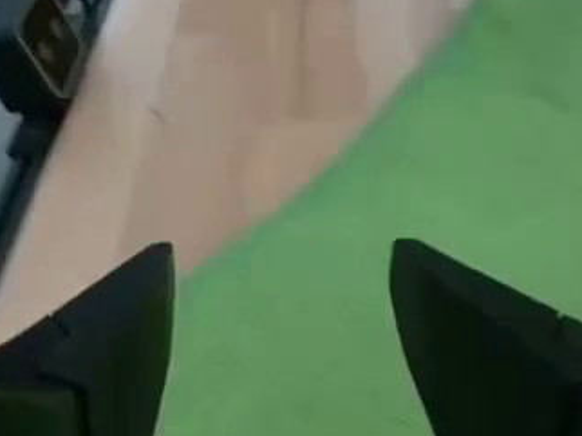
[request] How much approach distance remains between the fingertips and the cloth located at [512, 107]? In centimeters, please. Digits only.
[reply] 12.2
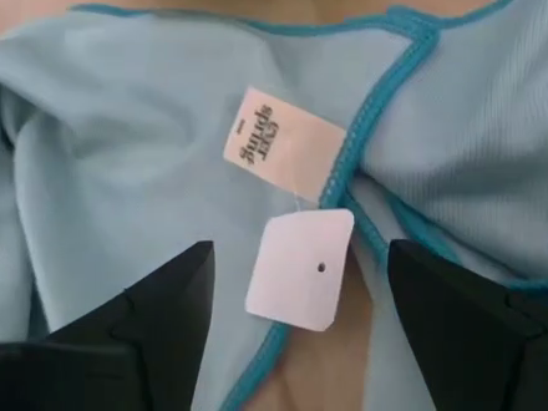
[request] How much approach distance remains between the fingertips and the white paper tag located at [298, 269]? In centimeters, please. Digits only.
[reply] 1.2
